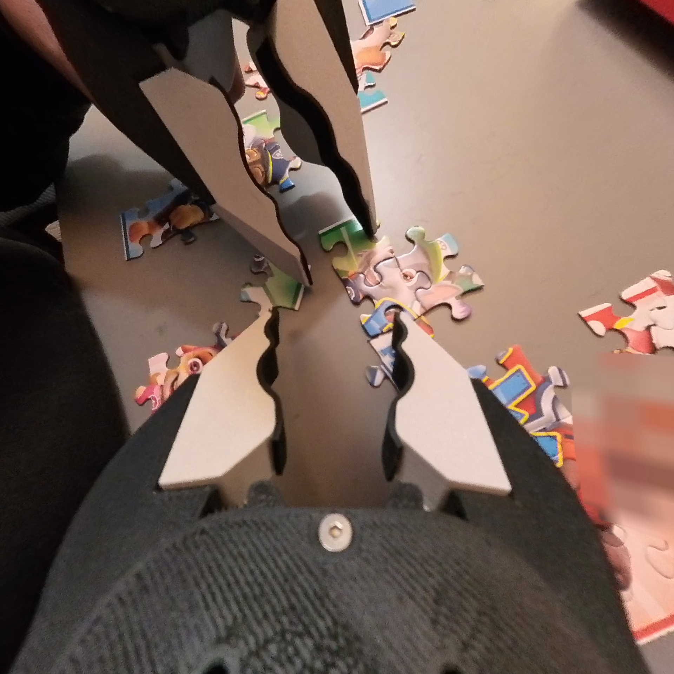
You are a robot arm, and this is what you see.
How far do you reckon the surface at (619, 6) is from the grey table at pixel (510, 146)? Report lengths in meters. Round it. I'd say 0.12 m.
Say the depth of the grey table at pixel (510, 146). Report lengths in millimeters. Around 171 mm.
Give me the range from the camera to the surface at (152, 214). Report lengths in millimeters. The depth is 210 mm.
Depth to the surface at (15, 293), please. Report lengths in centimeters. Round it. Close to 16 cm.
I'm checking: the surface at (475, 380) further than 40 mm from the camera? Yep.
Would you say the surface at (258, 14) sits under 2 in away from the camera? Nope.
